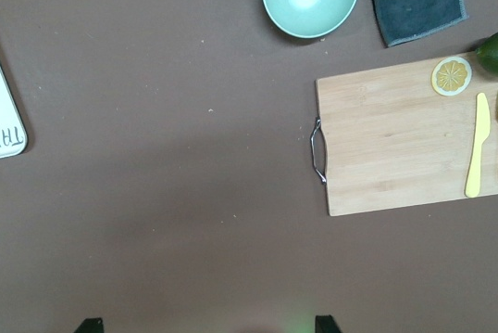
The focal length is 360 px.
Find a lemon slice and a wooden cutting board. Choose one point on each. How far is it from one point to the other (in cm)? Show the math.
Lemon slice: at (451, 74), depth ≈ 54.9 cm
Wooden cutting board: at (400, 138), depth ≈ 58.7 cm
Offset in the image plane ≈ 11.2 cm
Depth offset = 58.7 − 54.9 = 3.8 cm
Distance = √(offset in the image plane² + depth offset²) = √(11.2² + 3.8²) = 11.8 cm
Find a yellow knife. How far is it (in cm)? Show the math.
Position in the image: (482, 116)
Edge pixels: (472, 196), (485, 96)
Apparent size = √((485 − 472)² + (196 − 96)²) = 101 px
Actual size ≈ 16.5 cm
Distance from the camera = focal length × actual size / apparent size = 360 × 16.5 / 101 = 58.8 cm
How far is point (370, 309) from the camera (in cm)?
70.1
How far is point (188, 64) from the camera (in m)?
0.580
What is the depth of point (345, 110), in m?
0.579
